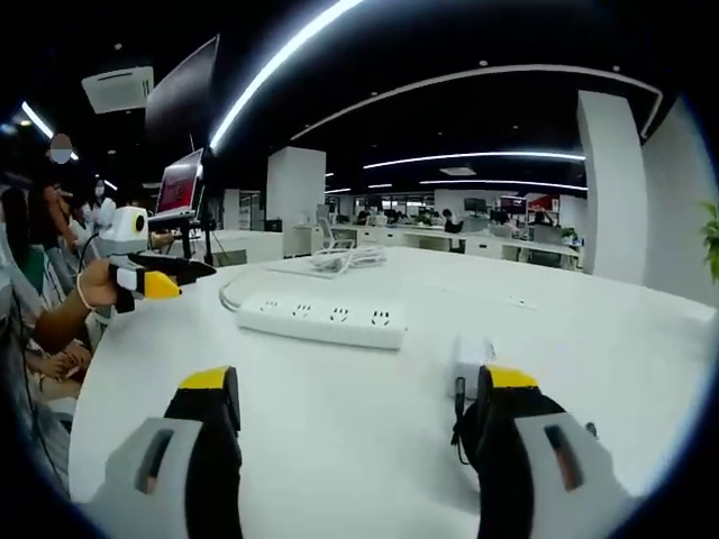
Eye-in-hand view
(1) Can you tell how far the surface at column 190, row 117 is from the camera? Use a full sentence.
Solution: Seen from the camera, the surface at column 190, row 117 lies at a depth of 2.616 m.
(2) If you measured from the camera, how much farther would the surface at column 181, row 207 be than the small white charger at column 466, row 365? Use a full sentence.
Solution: Compared with the small white charger at column 466, row 365, the surface at column 181, row 207 is farther from the lens by 0.531 m.
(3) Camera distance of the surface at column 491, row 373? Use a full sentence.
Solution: The surface at column 491, row 373 sits 0.089 m from the camera.
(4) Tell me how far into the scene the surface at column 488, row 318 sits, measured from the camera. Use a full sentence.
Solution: The distance between the lens and the surface at column 488, row 318 is 0.301 m.
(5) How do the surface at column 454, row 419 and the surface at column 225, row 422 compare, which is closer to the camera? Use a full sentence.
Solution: Checking the surface at column 454, row 419 against the surface at column 225, row 422, the one with less depth is the surface at column 225, row 422.
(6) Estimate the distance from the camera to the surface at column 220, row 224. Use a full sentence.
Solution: In camera coordinates, the surface at column 220, row 224 has a depth of 4.822 m.
